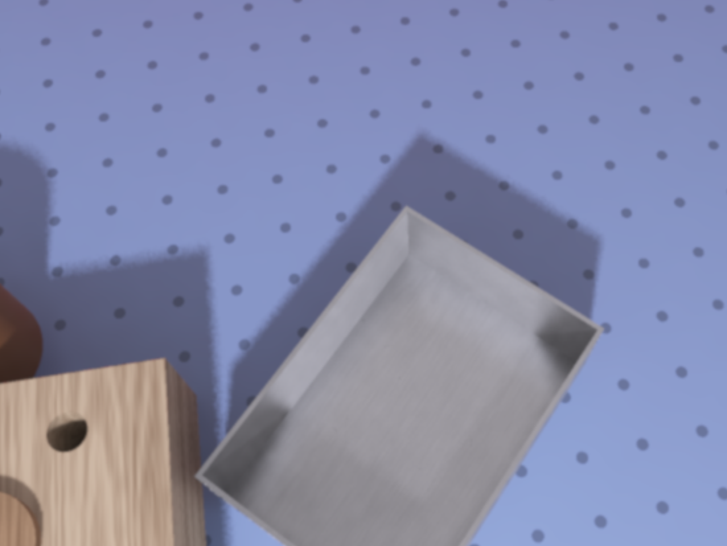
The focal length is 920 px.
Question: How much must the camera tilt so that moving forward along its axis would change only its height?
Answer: 23°

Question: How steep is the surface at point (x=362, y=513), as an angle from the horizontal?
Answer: 0°

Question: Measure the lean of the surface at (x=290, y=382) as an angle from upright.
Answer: 0°

